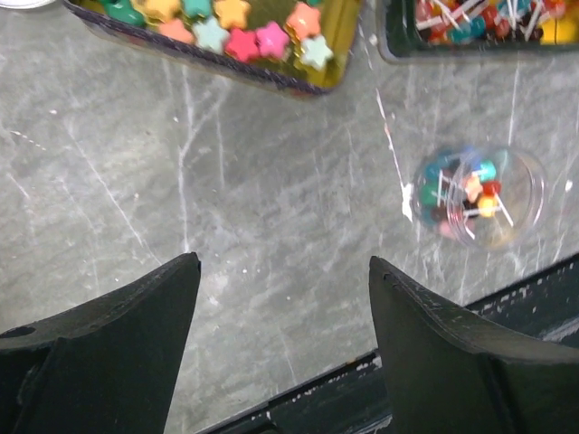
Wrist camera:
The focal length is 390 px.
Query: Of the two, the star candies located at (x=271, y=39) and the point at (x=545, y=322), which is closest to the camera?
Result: the star candies located at (x=271, y=39)
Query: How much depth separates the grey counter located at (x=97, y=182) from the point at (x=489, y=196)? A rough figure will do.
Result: about 0.05 m
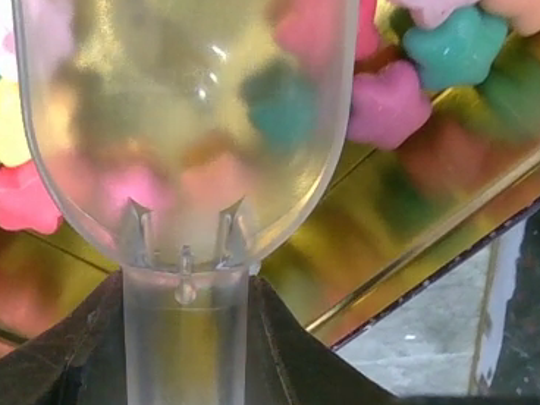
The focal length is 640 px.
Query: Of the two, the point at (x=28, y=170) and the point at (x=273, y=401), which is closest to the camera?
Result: the point at (x=273, y=401)
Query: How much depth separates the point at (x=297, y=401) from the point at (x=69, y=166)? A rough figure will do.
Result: about 0.04 m
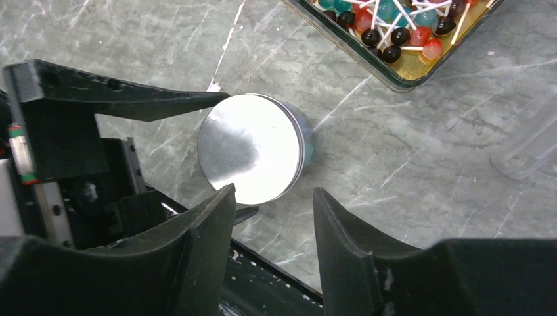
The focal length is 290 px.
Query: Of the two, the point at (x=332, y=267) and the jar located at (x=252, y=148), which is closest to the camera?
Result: the point at (x=332, y=267)
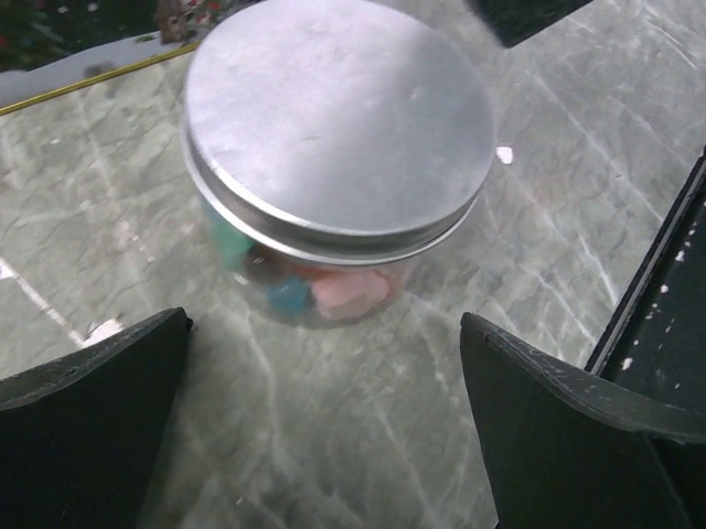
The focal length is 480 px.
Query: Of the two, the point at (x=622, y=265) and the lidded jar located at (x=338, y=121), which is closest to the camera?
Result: the lidded jar located at (x=338, y=121)
